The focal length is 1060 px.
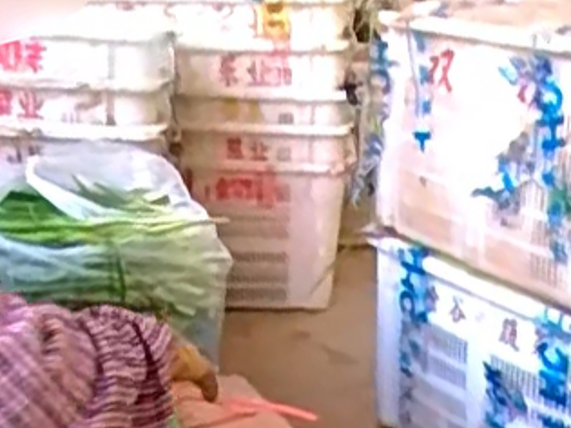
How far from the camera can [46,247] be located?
1254 millimetres

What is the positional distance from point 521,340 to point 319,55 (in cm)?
81.9

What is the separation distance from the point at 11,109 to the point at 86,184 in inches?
5.47

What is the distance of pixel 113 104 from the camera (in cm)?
155.7

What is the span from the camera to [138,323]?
2.961 feet

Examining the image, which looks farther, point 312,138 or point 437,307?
point 312,138

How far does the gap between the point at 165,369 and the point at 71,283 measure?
35.9 centimetres

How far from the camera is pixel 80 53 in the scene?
148.2 cm

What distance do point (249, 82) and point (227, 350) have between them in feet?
2.083

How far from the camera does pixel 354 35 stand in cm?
215.5

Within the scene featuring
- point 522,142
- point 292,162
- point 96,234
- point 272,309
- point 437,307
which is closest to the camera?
point 96,234

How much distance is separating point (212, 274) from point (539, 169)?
1.457 ft

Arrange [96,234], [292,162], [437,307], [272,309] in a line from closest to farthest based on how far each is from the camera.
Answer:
[96,234] → [437,307] → [292,162] → [272,309]

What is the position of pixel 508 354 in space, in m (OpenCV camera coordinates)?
(0.323, 0.204, 1.517)

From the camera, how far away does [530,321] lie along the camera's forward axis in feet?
4.789

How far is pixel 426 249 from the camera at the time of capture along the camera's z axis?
5.339 feet

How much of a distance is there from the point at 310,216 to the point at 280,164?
14.9 centimetres

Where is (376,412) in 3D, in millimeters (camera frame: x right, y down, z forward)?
(156, 341, 1817)

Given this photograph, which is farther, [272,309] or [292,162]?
[272,309]

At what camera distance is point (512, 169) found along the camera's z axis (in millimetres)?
1391

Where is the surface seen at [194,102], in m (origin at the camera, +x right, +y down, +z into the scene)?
(-0.174, -0.216, 2.079)

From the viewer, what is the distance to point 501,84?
140.5cm
